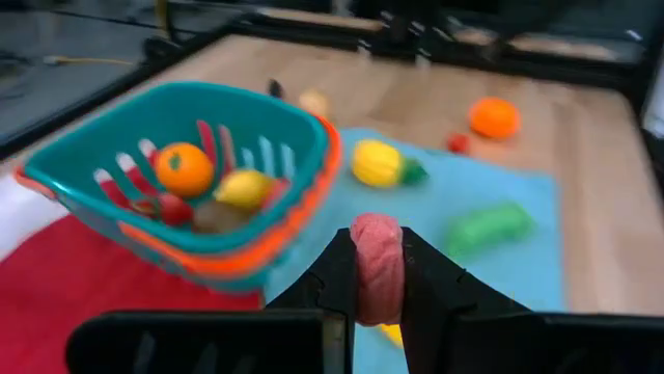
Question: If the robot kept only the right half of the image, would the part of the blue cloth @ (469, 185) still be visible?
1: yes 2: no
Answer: 1

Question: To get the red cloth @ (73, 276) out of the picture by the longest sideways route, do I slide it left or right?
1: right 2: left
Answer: 1

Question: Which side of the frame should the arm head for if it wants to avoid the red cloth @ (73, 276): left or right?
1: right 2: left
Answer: 1

